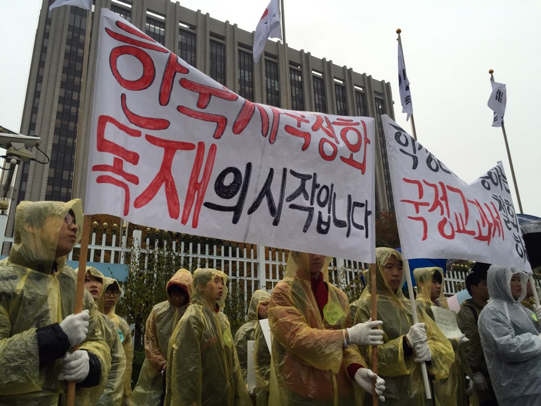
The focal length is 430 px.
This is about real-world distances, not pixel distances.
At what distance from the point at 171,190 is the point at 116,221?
24.9 metres

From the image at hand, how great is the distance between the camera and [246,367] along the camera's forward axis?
6160mm

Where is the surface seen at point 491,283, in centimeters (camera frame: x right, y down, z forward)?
(235, 86, 453)

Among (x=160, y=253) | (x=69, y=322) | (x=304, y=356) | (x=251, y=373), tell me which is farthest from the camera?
(x=160, y=253)

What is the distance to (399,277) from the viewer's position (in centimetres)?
390

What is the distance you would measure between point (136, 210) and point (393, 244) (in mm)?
29748

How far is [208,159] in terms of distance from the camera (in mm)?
2662

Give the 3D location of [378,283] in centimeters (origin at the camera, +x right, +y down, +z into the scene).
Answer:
(99, 74, 391)

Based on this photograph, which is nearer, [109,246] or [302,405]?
[302,405]

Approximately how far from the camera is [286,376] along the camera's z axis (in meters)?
3.10

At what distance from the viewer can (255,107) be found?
3.02 m

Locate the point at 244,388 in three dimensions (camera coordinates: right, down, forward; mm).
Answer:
(-273, 1936, 4449)

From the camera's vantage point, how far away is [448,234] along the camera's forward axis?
3.76m

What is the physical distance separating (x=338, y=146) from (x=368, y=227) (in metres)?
0.68

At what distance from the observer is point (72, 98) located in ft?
148

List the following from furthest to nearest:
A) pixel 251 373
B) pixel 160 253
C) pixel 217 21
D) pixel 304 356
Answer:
pixel 217 21 > pixel 160 253 > pixel 251 373 > pixel 304 356

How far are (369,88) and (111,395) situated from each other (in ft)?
207

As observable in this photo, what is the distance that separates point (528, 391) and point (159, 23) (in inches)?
2085

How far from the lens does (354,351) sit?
338cm

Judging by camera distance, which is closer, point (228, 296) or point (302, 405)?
point (302, 405)

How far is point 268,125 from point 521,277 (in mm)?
3364

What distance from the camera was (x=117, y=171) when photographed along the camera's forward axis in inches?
89.5

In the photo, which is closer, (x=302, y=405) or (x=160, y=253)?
(x=302, y=405)
